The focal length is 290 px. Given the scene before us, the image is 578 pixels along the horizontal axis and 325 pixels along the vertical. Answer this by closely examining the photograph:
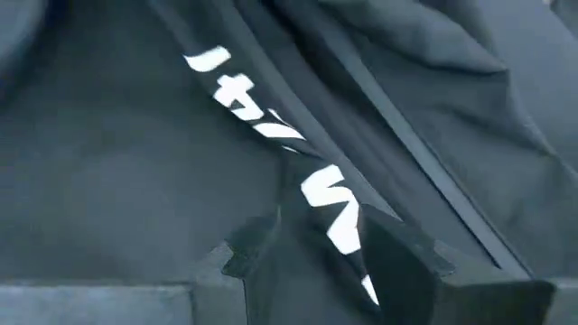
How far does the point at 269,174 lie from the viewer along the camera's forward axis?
0.153m

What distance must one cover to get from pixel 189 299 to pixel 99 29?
0.568ft

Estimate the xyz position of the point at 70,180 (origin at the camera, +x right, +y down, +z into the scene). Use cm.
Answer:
(-10.6, 0.7, 13.9)

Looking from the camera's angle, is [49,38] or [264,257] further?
[49,38]

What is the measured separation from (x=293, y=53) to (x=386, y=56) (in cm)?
5.0

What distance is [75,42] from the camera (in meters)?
0.151

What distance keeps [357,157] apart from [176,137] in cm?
9.4

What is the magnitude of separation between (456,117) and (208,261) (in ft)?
0.504

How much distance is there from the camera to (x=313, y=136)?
0.147 m

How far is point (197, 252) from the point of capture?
0.142 meters

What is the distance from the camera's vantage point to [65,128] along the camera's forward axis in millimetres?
143

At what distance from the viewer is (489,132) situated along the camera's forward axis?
0.160 metres

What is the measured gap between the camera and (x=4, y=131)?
0.138 meters

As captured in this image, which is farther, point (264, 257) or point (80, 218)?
point (80, 218)

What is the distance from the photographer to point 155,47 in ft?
0.513

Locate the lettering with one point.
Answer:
(272, 135)

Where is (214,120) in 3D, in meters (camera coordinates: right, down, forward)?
(-0.040, -0.024, 0.154)
